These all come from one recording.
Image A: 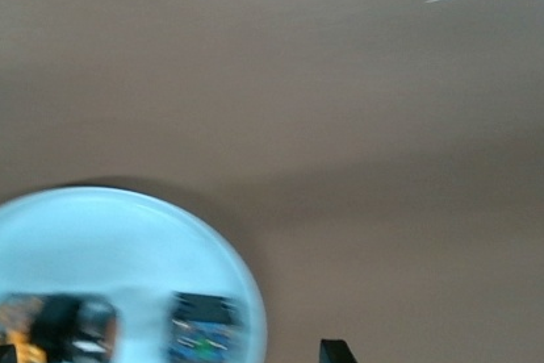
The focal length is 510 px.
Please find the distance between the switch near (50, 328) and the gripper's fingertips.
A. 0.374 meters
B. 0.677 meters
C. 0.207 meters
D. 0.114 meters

D

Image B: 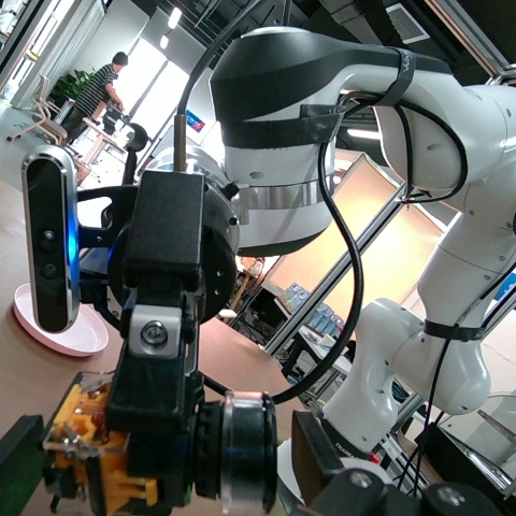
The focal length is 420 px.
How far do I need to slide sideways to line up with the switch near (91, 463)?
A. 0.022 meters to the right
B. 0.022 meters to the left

B

